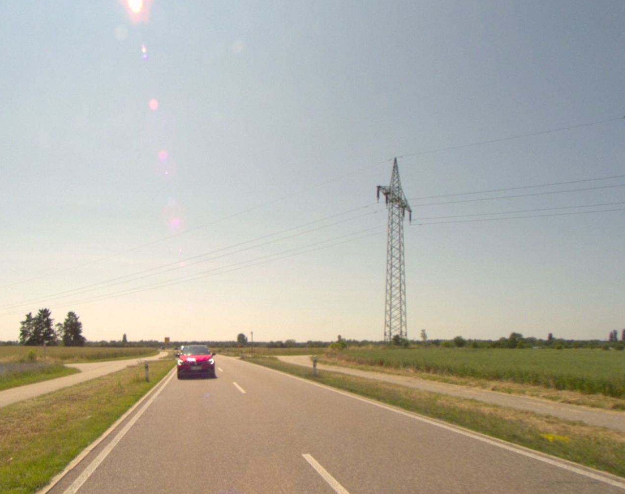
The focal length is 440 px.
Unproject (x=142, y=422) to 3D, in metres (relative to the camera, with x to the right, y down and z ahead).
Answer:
(-3.67, 3.75, 8.75)

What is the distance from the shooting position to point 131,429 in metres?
7.92

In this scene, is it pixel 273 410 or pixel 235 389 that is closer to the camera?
pixel 273 410

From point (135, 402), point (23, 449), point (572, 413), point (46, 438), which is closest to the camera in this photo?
point (23, 449)

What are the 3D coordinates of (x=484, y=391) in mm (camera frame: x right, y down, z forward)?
(5821, 5098, 16748)

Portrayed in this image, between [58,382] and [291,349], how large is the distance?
50.5 meters

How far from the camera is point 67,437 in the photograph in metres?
6.76

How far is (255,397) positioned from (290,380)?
5652 mm

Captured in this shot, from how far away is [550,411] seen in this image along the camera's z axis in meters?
12.6

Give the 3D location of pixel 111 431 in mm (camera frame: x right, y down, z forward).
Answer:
(-3832, 3469, 7513)

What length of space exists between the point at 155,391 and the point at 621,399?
14.0 metres

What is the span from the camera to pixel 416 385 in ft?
61.1

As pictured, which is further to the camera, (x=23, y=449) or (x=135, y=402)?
(x=135, y=402)

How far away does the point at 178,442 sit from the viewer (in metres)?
6.77

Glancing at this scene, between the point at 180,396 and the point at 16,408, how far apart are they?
4.94 m

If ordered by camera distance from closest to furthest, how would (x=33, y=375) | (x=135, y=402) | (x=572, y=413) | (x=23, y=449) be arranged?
(x=23, y=449) < (x=135, y=402) < (x=572, y=413) < (x=33, y=375)

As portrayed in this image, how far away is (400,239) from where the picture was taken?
69.6 m

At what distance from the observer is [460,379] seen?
20722 mm

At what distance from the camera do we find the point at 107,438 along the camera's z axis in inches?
275

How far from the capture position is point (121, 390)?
1461 cm

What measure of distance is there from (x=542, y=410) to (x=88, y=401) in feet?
41.0

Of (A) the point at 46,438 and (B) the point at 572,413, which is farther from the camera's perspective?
(B) the point at 572,413

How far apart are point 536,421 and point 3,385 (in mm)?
19049
